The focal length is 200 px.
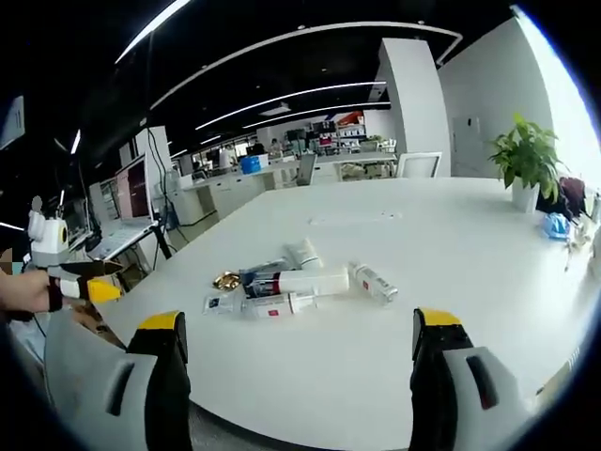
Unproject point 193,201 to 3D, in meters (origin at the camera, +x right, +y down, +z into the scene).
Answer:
(-2.058, -0.464, 3.497)

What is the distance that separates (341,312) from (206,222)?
147.09 inches

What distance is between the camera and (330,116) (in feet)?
17.67

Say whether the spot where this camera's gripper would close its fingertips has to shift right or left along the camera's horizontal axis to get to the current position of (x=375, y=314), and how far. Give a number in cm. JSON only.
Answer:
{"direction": "right", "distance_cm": 10.4}

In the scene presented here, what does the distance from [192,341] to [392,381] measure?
303 mm

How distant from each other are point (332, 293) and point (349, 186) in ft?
2.62

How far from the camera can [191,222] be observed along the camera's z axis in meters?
3.46

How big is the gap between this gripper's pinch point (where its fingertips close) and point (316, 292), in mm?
199

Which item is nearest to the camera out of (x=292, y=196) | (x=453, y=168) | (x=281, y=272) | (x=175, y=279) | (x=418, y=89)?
(x=281, y=272)

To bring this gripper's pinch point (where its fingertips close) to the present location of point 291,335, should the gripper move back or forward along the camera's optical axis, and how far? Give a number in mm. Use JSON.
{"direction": "forward", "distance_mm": 128}

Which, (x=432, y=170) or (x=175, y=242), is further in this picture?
(x=175, y=242)

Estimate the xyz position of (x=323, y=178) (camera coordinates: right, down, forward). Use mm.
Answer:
(315, -592, 2430)

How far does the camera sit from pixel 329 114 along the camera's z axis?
5.36 metres

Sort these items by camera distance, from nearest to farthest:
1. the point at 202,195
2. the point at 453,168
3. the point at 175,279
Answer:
the point at 175,279
the point at 453,168
the point at 202,195

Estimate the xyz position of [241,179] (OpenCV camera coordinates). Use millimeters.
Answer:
(-834, -666, 2782)

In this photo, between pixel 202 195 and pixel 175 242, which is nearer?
pixel 175 242

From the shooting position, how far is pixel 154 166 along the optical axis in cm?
349.5

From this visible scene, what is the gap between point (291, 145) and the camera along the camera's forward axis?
5.51 meters

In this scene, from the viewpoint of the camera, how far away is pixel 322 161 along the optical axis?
2.60 metres

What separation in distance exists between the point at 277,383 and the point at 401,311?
20.3 cm

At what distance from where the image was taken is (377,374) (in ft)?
0.56

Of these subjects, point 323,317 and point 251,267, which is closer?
point 323,317

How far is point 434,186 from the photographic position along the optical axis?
2.604 feet

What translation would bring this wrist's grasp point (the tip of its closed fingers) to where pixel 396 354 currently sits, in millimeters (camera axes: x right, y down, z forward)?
(112, 108, 59)

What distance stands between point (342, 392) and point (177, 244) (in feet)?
10.55

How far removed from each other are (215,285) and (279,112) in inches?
237.18

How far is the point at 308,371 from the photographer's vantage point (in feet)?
0.64
